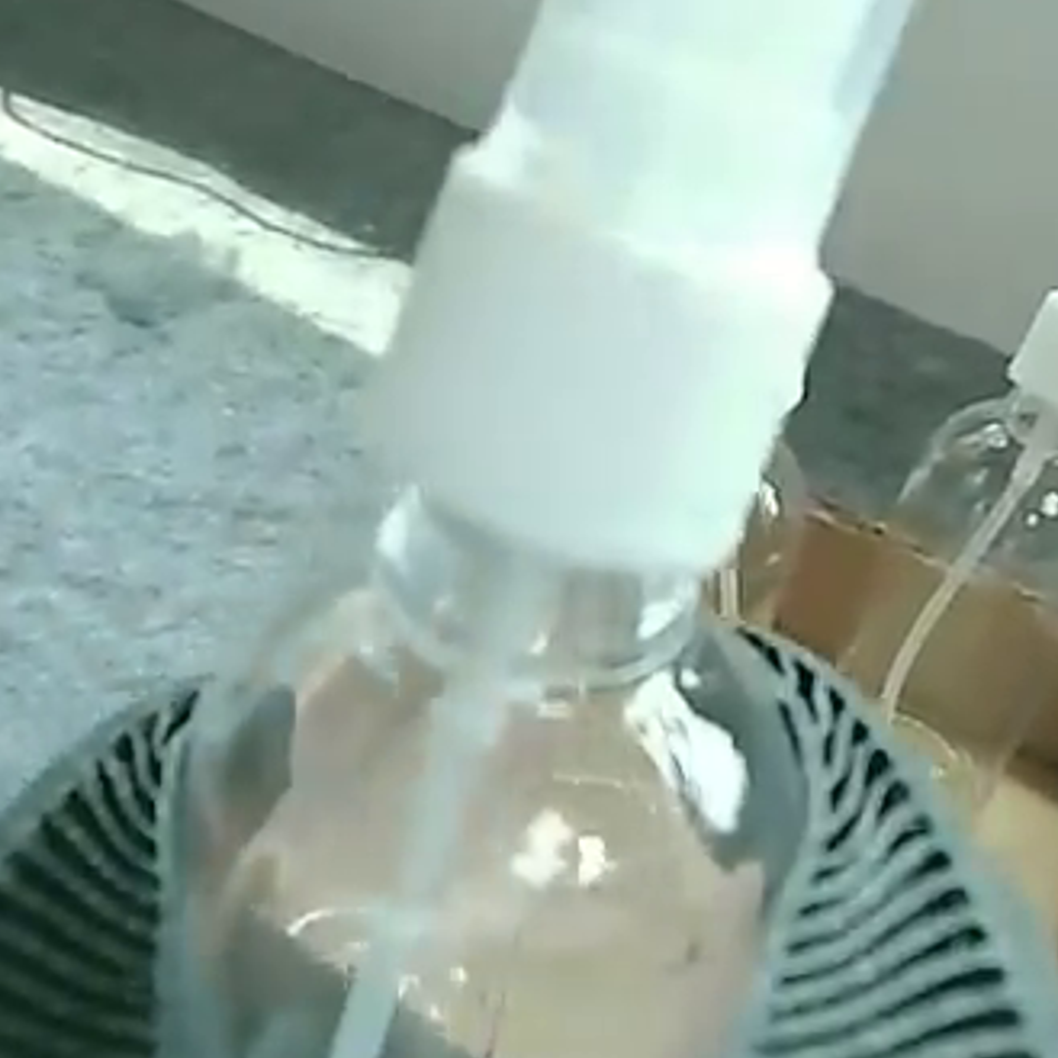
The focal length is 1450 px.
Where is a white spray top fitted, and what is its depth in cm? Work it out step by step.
Pixel: (619, 294)
Edges: (513, 83), (836, 191)
Size in pixels = √((836 - 513)² + (191 - 83)²) = 341 px
Physical size ≈ 1.9 cm
Distance = focal length × physical size / size in pixels = 1450 × 1.9 / 341 = 8.1 cm
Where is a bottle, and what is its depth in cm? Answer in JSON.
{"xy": [1011, 519], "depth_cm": 26.1}
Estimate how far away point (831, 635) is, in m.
0.339
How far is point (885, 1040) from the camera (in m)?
0.083
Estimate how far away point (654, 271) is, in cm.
7.7
